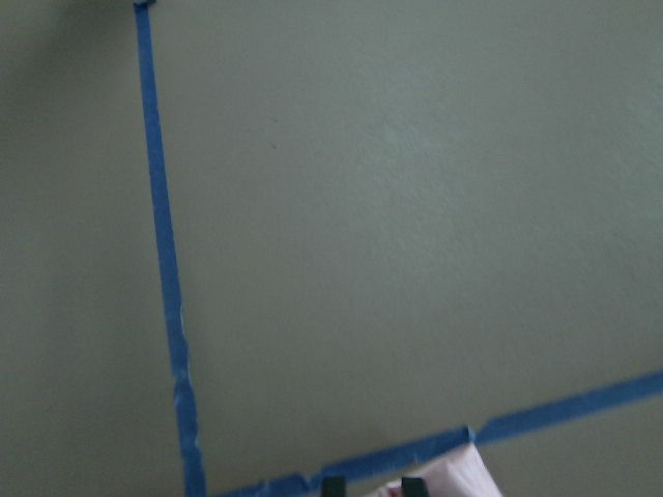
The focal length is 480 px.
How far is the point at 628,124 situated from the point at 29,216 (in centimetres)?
36.9

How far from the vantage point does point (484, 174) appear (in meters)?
0.284

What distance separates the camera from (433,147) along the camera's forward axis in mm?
294

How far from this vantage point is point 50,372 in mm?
246

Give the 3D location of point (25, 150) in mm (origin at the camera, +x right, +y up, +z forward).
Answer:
(-199, 63, 310)

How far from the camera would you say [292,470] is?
0.220 m

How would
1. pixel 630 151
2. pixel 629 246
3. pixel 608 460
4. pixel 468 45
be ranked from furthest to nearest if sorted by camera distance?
1. pixel 468 45
2. pixel 630 151
3. pixel 629 246
4. pixel 608 460

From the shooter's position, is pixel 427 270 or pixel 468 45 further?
pixel 468 45

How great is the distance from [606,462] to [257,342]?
0.172 meters

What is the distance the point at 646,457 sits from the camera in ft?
0.704

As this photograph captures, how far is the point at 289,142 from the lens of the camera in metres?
0.302

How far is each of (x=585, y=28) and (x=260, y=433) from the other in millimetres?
335

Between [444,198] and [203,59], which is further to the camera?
[203,59]

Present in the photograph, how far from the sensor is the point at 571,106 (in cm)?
30.2

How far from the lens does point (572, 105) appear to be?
0.303 metres

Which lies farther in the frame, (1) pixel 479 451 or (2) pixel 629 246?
(2) pixel 629 246

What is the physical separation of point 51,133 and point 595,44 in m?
0.369

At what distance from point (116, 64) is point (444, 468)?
0.330 m

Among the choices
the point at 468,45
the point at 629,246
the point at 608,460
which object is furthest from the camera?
the point at 468,45

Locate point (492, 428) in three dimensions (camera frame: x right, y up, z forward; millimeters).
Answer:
(75, -85, 224)

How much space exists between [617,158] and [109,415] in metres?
0.314

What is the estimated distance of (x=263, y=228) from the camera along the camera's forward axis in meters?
0.276

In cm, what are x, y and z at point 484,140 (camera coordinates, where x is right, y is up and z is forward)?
(9.3, 6.6, 29.4)
